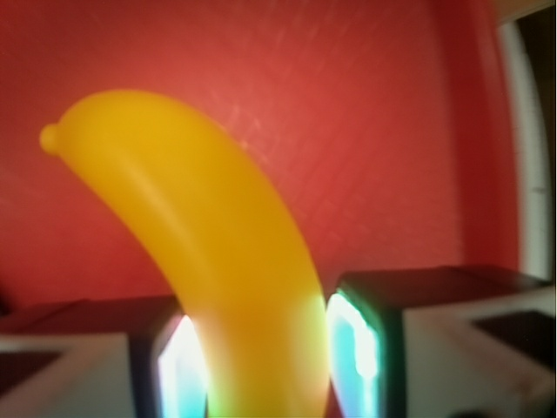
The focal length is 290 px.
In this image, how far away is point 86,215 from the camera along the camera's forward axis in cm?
8.9

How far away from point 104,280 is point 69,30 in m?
0.08

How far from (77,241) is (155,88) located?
0.06 m

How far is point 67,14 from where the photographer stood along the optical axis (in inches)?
3.23

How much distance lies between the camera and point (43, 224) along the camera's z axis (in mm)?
87

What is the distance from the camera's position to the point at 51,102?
0.276 ft

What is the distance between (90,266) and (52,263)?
1.2 centimetres

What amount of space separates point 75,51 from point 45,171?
3.9 cm

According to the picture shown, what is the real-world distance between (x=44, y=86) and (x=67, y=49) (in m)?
0.01

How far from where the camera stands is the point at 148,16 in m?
0.09

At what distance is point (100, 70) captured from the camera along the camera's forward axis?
0.09 metres

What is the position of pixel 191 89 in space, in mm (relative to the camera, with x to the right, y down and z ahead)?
(-24, -40, 91)

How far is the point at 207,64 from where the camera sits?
9.1 cm

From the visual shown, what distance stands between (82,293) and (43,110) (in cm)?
6.0

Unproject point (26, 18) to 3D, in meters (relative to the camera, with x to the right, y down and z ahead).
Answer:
(-0.076, -0.062, 0.080)

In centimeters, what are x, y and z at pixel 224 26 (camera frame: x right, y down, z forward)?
(-1.3, -6.0, 9.0)

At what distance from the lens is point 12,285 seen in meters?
0.09

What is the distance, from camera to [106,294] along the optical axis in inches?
3.64
